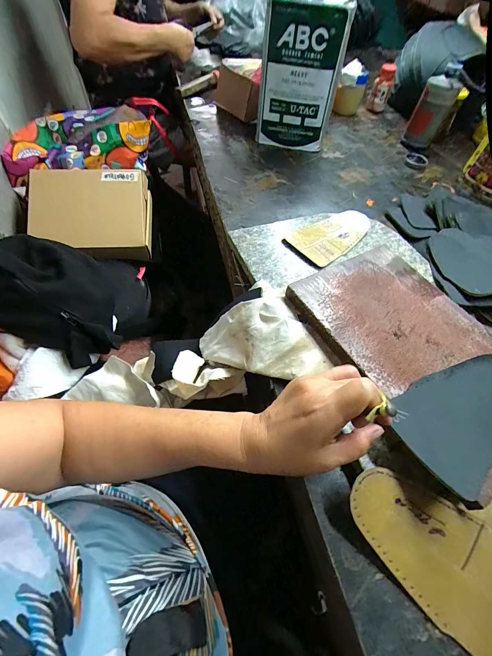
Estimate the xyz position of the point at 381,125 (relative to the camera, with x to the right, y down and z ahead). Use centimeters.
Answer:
(38.0, -57.1, 80.5)

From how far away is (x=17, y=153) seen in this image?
73.9 centimetres

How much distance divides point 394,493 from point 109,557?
26.9 cm

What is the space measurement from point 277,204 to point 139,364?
39.7 cm

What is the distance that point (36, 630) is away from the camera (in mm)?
164

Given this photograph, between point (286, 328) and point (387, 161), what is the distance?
57.5cm

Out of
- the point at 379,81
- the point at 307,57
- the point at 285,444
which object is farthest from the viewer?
the point at 379,81

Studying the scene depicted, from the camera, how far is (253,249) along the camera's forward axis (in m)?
0.43

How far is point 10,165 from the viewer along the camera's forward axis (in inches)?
28.28

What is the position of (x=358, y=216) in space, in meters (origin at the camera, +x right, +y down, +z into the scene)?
(0.193, -0.192, 0.491)

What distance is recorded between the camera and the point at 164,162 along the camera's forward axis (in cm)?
106.8

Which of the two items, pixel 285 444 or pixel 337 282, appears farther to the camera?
pixel 337 282

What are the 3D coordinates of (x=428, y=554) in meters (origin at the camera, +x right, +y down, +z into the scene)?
(0.153, 0.190, 0.240)

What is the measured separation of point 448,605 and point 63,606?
0.28 m

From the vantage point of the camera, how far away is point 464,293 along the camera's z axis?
0.39 m

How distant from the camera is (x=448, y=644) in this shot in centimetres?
21.8

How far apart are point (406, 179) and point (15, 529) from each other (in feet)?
2.64

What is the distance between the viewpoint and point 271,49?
1.792ft

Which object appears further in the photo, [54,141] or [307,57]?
[54,141]

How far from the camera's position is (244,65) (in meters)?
0.75

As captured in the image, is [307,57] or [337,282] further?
[307,57]

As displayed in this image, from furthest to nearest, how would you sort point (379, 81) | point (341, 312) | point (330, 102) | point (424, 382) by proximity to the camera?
1. point (379, 81)
2. point (330, 102)
3. point (341, 312)
4. point (424, 382)

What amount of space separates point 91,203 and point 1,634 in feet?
2.77
